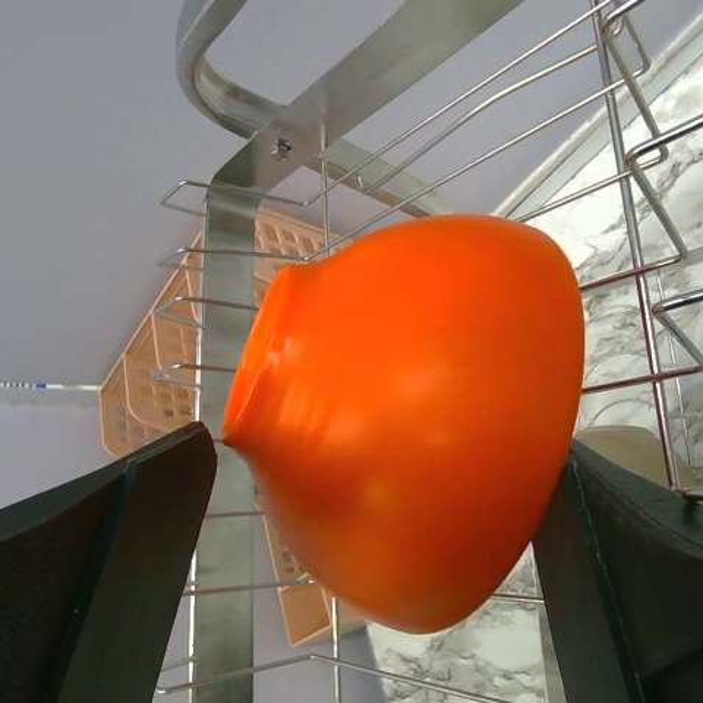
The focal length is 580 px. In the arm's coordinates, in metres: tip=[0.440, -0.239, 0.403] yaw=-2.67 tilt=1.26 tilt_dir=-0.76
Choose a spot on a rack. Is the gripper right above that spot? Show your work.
Rack: at (292, 138)
Going straight down, the gripper lands at: (365, 430)
Offset right in the image ≈ -0.073 m
Offset up in the image ≈ 0.135 m
Image right, in the arm's axes = (cos(yaw), sin(yaw)) = (cos(-2.67), sin(-2.67)) = (-0.891, -0.454)
Image up, in the arm's axes = (-sin(yaw), cos(yaw)) = (0.454, -0.891)
Move = offset right × image right + offset up × image up = -0.073 × (-0.891, -0.454) + 0.135 × (0.454, -0.891) = (0.126, -0.087) m
New position = tip + move = (0.440, -0.239) + (0.126, -0.087) = (0.566, -0.326) m
Distance to move = √(0.126² + (-0.087)²) = 0.153 m
Lined up (within 0.02 m)? 0.153 ≥ 0.02, so no
